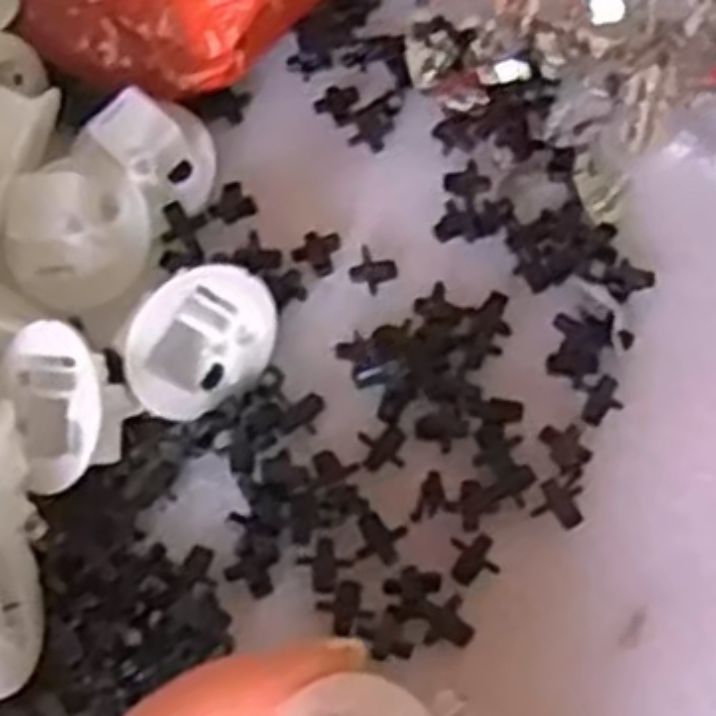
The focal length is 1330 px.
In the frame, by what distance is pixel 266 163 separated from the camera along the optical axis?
303 millimetres

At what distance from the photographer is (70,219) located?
27.4cm

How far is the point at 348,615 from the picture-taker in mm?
254

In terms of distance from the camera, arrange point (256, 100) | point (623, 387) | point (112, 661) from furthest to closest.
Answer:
point (256, 100) > point (623, 387) > point (112, 661)

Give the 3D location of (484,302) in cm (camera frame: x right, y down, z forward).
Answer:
(2.7, -1.2, 28.0)

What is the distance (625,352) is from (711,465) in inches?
1.13

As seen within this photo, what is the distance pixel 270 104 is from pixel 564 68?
0.069m

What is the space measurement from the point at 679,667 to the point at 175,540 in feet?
0.325

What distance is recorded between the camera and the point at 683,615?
9.86 inches

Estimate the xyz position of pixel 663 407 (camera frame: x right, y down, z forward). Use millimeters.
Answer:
(63, 10, 271)

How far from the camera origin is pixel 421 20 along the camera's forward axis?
30.8 centimetres

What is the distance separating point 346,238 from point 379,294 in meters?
0.016

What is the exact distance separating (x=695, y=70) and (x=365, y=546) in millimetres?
140

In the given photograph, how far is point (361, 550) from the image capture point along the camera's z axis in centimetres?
25.8

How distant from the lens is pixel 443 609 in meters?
0.252

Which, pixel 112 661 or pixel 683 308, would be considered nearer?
pixel 112 661

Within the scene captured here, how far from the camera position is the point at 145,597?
9.92 inches

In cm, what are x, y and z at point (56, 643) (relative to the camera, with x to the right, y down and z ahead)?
(-5.6, 5.3, 24.9)

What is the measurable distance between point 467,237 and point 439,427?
4.6 cm

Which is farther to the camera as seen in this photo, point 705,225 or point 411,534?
point 705,225

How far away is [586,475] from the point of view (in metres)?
0.263

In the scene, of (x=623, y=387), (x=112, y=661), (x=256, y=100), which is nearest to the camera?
(x=112, y=661)

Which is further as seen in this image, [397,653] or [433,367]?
[433,367]
